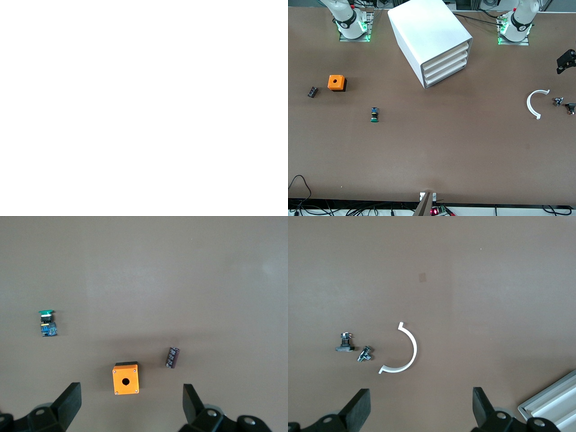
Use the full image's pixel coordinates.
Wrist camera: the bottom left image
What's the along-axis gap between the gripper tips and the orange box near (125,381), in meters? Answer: Approximately 0.342 m.
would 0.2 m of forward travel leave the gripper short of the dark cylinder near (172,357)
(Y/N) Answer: Y.
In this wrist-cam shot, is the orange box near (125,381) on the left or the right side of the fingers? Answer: Left.
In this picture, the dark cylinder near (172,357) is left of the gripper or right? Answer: Right.
